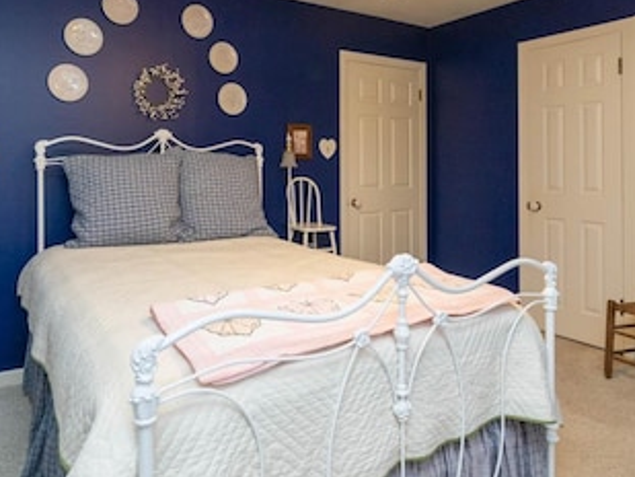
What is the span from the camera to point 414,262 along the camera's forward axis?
4.41 feet

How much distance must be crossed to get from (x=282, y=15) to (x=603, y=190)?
2464 mm

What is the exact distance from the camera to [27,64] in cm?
267

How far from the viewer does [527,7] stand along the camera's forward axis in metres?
3.73

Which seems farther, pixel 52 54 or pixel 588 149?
pixel 588 149

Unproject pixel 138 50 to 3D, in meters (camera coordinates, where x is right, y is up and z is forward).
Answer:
(-1.11, 1.17, 3.00)

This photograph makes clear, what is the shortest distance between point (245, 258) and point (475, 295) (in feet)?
3.65

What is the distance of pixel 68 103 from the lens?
2.83 m

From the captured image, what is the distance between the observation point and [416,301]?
1577 mm

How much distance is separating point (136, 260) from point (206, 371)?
1.34 meters

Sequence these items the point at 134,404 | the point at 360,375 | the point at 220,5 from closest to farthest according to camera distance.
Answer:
the point at 134,404, the point at 360,375, the point at 220,5

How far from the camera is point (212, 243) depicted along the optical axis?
278 centimetres

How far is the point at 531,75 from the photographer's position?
3.78 metres

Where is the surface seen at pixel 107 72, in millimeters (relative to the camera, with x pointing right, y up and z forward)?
(-1269, 1004, 2922)

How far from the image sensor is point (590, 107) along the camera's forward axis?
3.50m

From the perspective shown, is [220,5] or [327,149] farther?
[327,149]

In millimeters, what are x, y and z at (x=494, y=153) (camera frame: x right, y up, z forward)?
(1369, 703, 4144)

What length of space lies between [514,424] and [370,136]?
110 inches

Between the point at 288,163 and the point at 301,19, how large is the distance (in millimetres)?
1158

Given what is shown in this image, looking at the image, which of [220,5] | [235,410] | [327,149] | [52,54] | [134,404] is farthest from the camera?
[327,149]

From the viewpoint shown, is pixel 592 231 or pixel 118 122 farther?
pixel 592 231

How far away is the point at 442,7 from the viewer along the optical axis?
12.7 feet

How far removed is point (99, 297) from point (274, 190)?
2.11m
